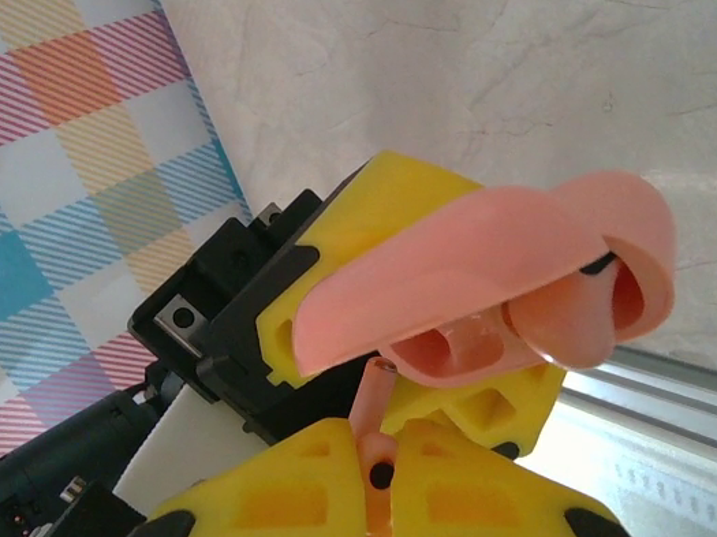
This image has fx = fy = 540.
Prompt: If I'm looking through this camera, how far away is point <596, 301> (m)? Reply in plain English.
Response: Point <596, 301> lies at roughly 0.08 metres from the camera.

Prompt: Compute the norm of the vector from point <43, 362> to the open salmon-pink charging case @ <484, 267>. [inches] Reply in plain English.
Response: The Euclidean distance from point <43, 362> to the open salmon-pink charging case @ <484, 267> measures 28 inches.

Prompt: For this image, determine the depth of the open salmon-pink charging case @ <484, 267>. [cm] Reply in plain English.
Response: Measured from the camera, the open salmon-pink charging case @ <484, 267> is 7 centimetres away.

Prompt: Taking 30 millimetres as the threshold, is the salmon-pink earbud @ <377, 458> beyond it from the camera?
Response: Yes.

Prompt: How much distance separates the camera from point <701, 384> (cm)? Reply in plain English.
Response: From the lens, point <701, 384> is about 33 centimetres away.

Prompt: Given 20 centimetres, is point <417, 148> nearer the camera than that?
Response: No.

